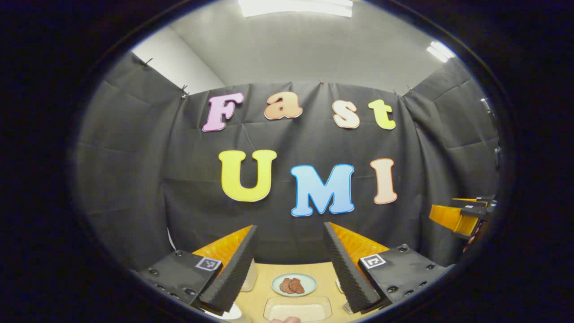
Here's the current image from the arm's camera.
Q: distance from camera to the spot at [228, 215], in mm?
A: ~783 mm
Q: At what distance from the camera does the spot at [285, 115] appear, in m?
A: ~0.908 m
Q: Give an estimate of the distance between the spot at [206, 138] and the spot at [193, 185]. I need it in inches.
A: ~15.1 in
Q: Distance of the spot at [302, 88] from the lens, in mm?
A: ~957 mm
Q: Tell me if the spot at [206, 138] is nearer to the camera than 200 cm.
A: yes
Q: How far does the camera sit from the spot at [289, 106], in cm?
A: ~92.1 cm
